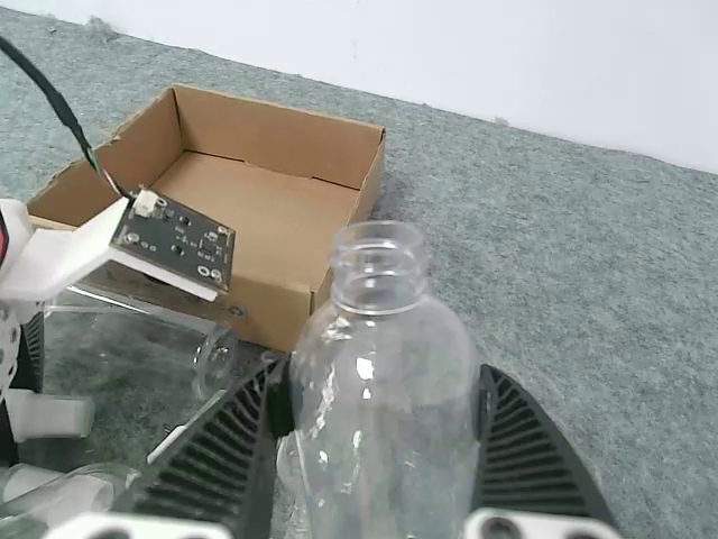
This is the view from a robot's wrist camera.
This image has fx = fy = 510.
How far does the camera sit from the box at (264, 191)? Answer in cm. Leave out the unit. 36
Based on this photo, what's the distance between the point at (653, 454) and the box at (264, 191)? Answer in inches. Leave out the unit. 11
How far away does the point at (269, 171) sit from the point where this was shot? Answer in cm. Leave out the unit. 37
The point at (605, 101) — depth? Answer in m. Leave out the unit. 0.42
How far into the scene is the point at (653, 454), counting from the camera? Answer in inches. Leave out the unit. 9
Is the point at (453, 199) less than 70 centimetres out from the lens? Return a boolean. True
